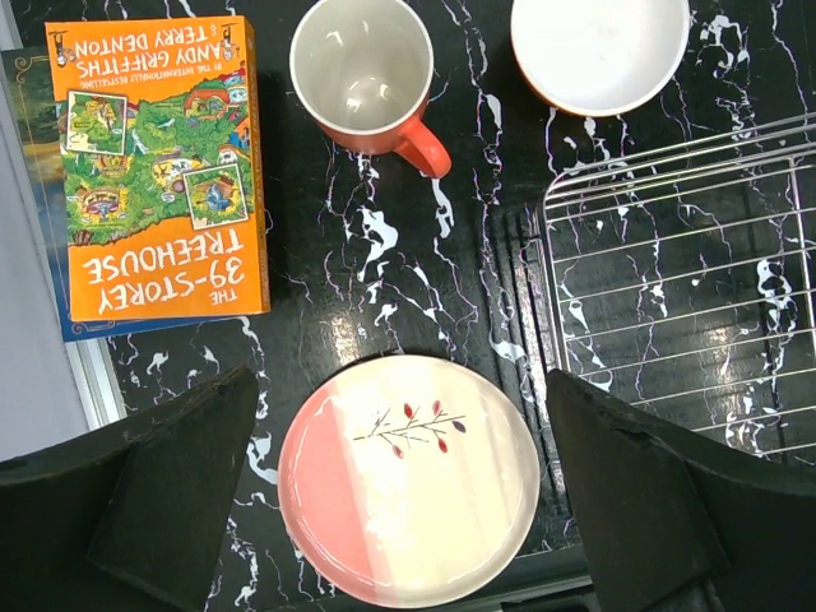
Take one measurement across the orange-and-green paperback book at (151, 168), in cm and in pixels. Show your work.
Physical span: about 13.2 cm
Opposite edges: (65, 173), (261, 162)
Span in the image = sqrt((261 - 65)^2 + (173 - 162)^2) = 196 px
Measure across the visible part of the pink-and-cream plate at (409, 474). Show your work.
Physical span: about 20.8 cm
Opposite edges: (279, 481), (538, 481)
Span in the image = 538 - 279 = 259 px
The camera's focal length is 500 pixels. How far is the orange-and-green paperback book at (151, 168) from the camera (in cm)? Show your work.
Distance from the camera = focal length * physical span / span in the image = 500 * 13.2 / 196 = 33.7 cm
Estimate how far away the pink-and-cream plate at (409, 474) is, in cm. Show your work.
Distance from the camera = focal length * physical span / span in the image = 500 * 20.8 / 259 = 40.2 cm
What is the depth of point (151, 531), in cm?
8.6
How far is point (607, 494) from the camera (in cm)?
10.4
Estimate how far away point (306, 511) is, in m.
0.403
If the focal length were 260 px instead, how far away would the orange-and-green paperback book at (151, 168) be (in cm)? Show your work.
Distance from the camera = focal length * physical span / span in the image = 260 * 13.2 / 196 = 17.5 cm
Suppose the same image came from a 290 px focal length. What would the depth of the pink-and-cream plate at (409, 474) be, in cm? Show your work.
Distance from the camera = focal length * physical span / span in the image = 290 * 20.8 / 259 = 23.3 cm
